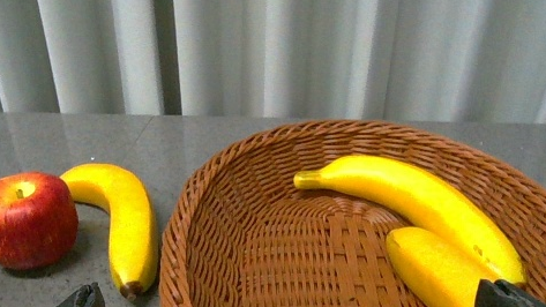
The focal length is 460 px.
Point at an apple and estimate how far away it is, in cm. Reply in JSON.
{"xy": [25, 218], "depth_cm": 32.4}
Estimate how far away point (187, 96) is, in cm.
63.4
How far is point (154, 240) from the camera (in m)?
0.34
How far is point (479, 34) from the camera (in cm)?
58.2
